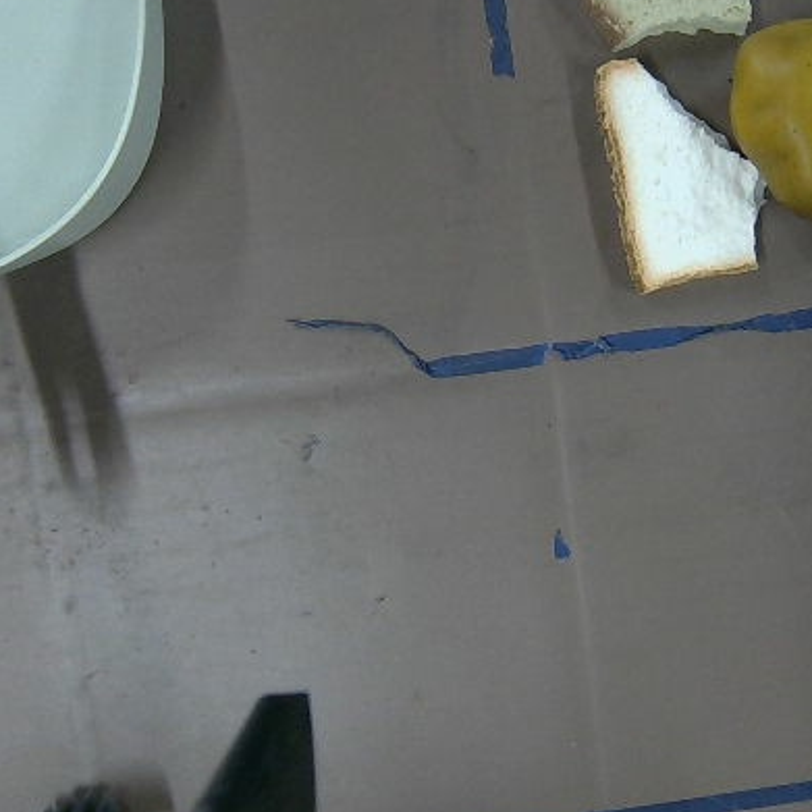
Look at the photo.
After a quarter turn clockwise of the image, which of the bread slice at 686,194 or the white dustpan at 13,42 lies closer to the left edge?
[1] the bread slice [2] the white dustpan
1
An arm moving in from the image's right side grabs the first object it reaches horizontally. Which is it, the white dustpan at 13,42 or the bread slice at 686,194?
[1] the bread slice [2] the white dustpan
1
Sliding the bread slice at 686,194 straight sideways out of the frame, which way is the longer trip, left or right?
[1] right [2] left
2
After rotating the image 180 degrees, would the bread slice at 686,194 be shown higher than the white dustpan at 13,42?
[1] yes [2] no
1
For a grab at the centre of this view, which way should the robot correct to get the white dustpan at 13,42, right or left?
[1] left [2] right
1
